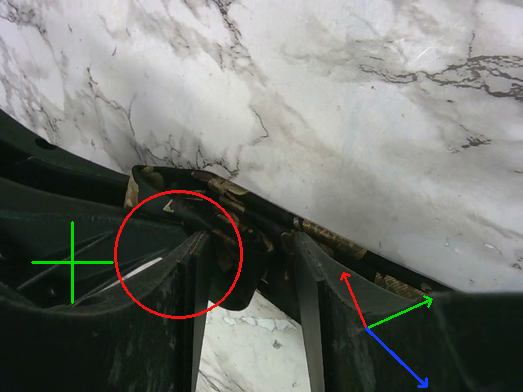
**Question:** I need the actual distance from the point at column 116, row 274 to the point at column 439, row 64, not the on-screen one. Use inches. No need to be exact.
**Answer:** 7 in

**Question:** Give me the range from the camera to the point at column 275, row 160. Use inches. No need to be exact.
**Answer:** 6 in

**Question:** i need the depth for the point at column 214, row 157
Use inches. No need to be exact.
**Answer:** 7 in

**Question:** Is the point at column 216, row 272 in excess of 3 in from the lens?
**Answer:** yep

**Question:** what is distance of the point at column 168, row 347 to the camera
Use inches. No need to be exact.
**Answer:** 3 in

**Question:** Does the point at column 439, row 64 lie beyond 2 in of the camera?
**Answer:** yep

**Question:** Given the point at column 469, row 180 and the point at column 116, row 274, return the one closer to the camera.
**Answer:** the point at column 469, row 180

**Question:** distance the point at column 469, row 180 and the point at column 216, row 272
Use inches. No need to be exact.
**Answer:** 4 in

